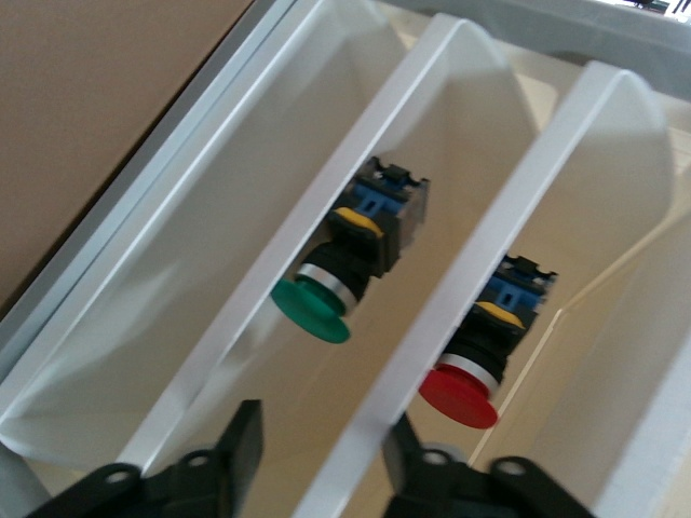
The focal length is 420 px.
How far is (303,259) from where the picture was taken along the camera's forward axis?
168mm

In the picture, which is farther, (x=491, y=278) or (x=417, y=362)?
(x=491, y=278)

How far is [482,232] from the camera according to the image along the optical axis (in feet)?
0.47

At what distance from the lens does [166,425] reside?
0.14 metres

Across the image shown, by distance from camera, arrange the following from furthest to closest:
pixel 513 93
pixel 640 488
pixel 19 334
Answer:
1. pixel 513 93
2. pixel 19 334
3. pixel 640 488

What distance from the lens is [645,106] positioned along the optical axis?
0.537 ft

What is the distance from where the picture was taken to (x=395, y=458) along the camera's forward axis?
121mm

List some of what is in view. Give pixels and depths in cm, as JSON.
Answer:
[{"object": "green-capped button", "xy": [311, 311], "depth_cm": 16.7}, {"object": "red-capped button", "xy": [458, 394], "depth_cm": 17.3}]

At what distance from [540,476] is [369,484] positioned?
113mm

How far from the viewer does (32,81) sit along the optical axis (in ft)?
0.46

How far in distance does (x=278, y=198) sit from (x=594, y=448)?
0.18 m

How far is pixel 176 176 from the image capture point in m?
0.18

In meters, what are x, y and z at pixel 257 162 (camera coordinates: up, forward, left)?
(0.050, 0.205, 0.045)

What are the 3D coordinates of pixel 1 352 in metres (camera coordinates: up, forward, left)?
(-0.035, 0.166, 0.139)

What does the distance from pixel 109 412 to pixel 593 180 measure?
26.8 cm

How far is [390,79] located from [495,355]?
0.12 m

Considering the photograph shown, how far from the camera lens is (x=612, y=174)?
20.0cm

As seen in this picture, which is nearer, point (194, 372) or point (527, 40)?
point (194, 372)
